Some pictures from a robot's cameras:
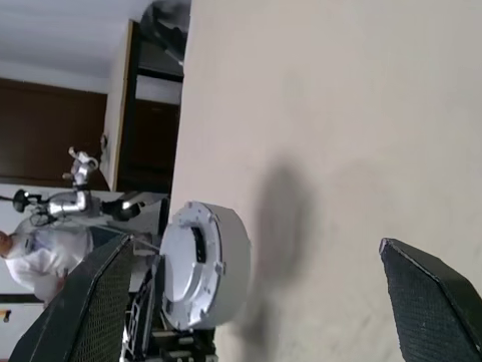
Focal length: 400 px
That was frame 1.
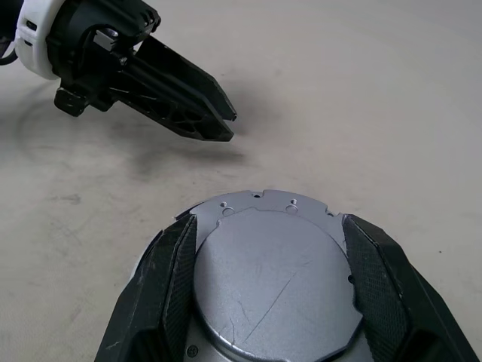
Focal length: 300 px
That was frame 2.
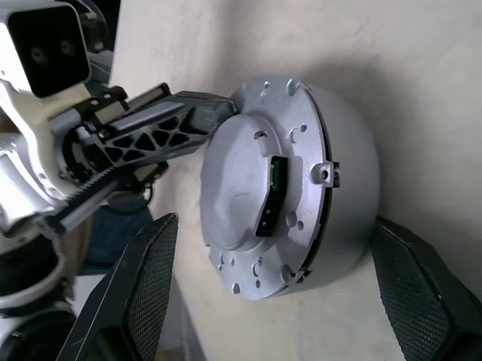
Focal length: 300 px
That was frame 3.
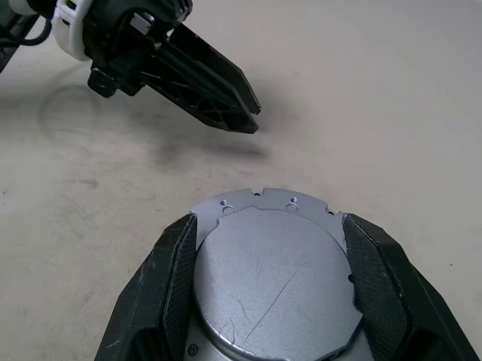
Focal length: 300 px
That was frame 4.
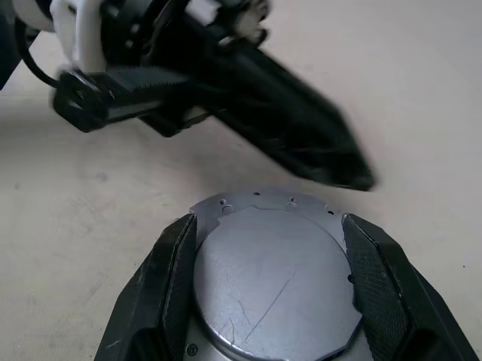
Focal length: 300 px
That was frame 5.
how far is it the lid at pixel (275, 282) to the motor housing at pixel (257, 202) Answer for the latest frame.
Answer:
Roughly 35 mm in a straight line.
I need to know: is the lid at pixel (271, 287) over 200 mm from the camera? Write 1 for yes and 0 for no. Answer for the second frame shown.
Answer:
0
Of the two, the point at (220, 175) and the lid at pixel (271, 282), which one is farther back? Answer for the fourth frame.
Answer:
The more distant is the point at (220, 175).
